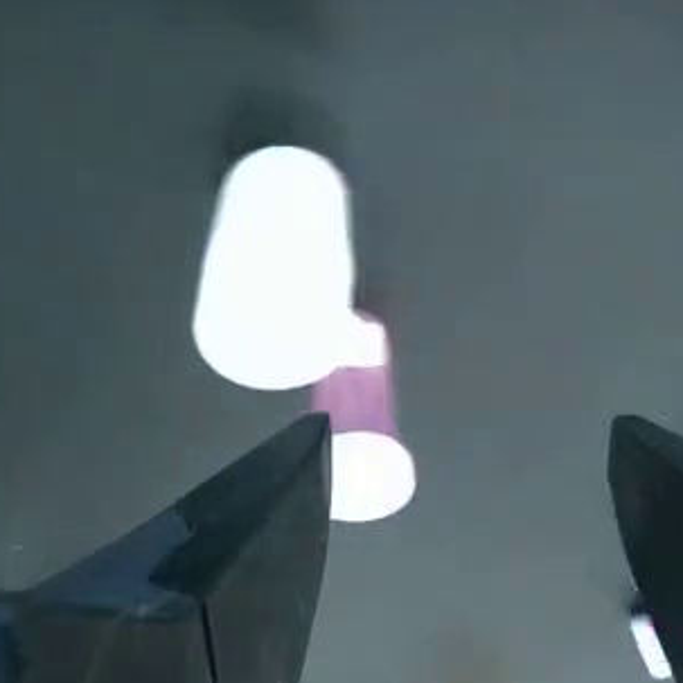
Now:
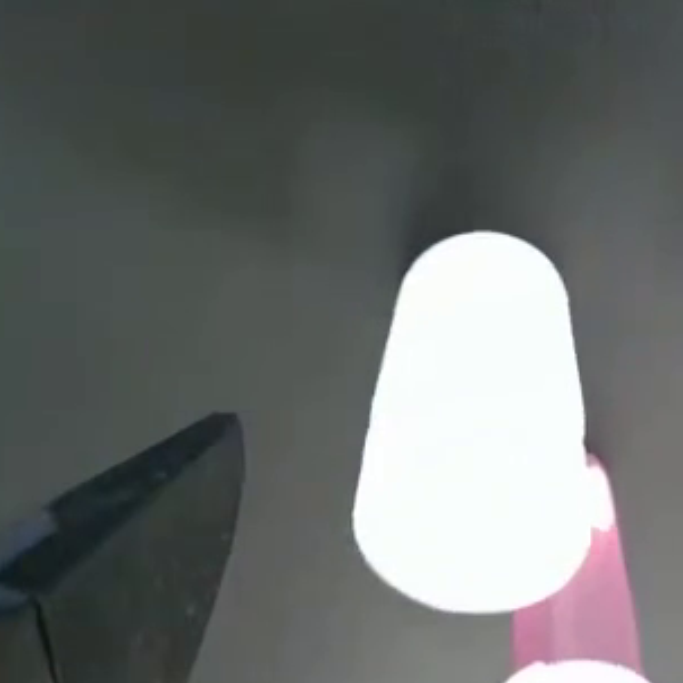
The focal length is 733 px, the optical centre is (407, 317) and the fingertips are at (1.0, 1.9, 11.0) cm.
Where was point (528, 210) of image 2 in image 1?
[315, 128]
